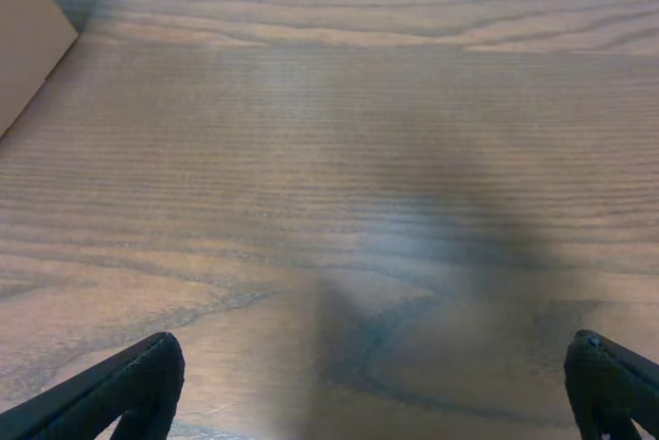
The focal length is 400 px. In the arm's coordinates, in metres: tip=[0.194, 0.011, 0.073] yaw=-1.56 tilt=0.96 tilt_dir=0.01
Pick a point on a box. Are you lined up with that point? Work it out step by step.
Box: pixel (29, 34)
Where the gripper would land, going straight down: (369, 402)
Gap right in the image ≈ -0.223 m
Gap up in the image ≈ 0.211 m
Image right, in the arm's axes = (cos(yaw), sin(yaw)) = (cos(-1.56), sin(-1.56)) = (0.011, -1.000)
Image up, in the arm's axes = (-sin(yaw), cos(yaw)) = (1.000, 0.011)
Move = gap right × image right + gap up × image up = -0.223 × (0.011, -1.000) + 0.211 × (1.000, 0.011) = (0.209, 0.225) m
New position = tip + move = (0.194, 0.011) + (0.209, 0.225) = (0.403, 0.236) m
Length of the move = √(0.209² + 0.225²) = 0.307 m
Lined up (within 0.02 m)? 0.307 ≥ 0.02, so no
